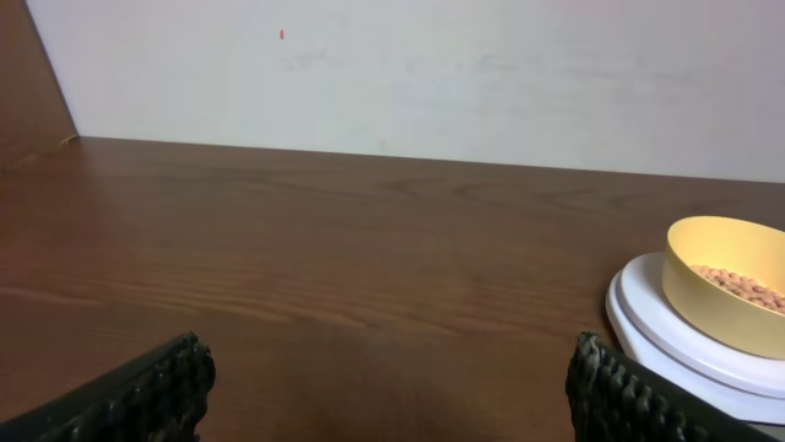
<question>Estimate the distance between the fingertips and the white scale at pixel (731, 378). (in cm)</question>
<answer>around 27.5 centimeters</answer>
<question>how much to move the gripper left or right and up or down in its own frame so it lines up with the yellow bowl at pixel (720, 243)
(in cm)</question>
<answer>26.6 centimeters right / 8.6 centimeters down</answer>
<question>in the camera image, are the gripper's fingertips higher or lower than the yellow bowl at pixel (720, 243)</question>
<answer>lower</answer>
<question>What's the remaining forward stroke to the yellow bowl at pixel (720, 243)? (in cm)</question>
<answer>around 21.2 centimeters</answer>
